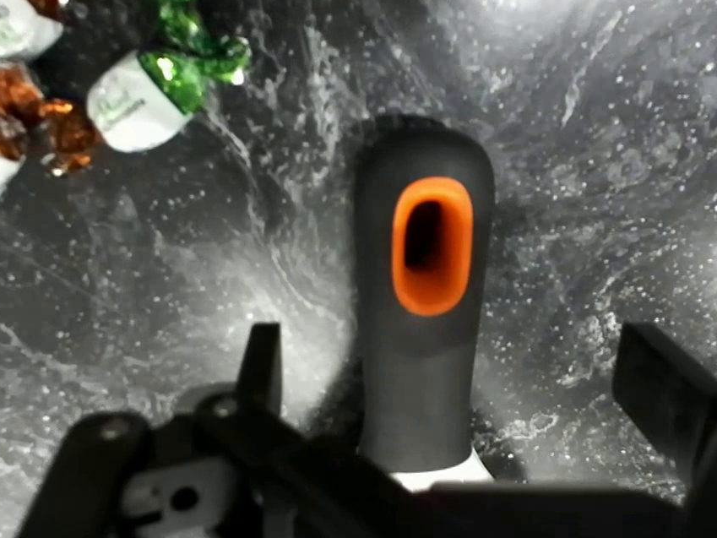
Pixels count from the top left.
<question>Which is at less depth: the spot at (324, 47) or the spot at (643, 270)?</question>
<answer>The spot at (324, 47)</answer>
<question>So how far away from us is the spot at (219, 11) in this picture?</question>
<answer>~14.8 cm</answer>
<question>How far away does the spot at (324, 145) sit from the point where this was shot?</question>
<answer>~16.8 cm</answer>
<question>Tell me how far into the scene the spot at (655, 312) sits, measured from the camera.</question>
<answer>~21.5 cm</answer>
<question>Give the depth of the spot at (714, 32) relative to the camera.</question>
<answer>~16.8 cm</answer>
